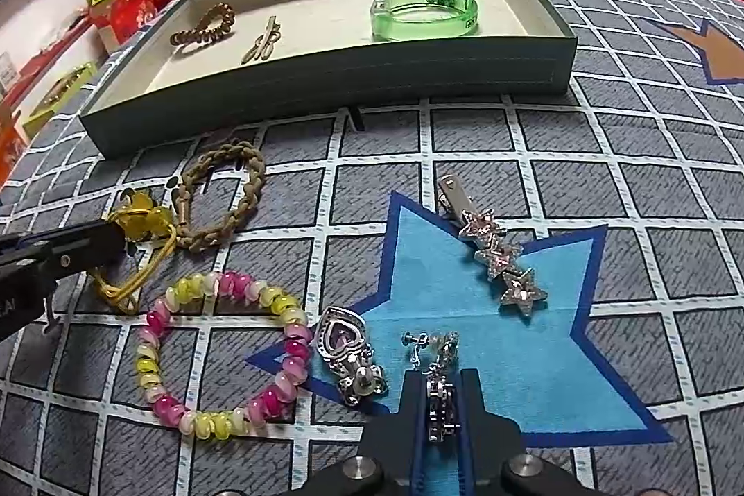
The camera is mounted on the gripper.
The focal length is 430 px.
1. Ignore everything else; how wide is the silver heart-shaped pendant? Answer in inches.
Close to 0.6 inches.
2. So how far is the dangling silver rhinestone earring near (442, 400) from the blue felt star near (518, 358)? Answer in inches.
Best guess: 1.2 inches.
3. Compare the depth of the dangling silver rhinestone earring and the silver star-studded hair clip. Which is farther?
The silver star-studded hair clip, I'd say.
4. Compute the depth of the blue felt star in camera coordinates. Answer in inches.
It's 5.3 inches away.
